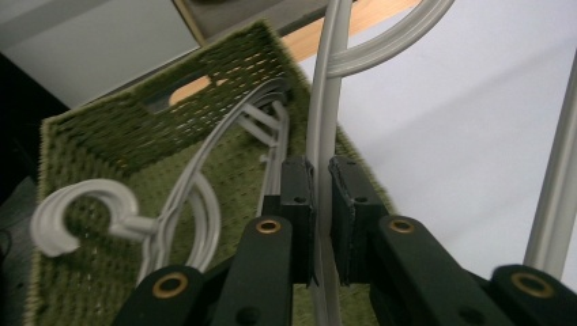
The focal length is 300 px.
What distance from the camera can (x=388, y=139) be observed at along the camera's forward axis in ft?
1.125

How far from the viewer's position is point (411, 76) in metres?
0.379

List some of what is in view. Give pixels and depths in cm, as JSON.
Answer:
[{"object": "grey bar", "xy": [323, 129], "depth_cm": 10.4}, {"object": "basket", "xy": [102, 129], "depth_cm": 33.4}]

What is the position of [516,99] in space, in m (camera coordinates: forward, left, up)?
(0.330, -0.256, 0.072)

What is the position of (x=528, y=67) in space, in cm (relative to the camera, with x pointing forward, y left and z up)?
(34.7, -28.4, 11.4)

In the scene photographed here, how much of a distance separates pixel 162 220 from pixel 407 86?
1.055 ft

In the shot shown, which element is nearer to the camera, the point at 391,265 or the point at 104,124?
the point at 391,265

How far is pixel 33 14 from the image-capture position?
3.274 ft

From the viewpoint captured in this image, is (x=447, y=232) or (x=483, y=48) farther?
(x=483, y=48)

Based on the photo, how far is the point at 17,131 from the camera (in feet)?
3.266

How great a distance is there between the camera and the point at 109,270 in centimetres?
28.7

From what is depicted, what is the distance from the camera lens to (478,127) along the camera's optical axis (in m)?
0.325

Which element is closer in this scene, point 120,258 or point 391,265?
point 391,265

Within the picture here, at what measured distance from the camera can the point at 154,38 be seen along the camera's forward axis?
1.257 m

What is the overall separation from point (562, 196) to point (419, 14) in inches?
2.89

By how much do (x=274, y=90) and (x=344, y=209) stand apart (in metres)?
0.294

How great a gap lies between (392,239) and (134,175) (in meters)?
0.397

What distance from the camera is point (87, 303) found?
0.802ft
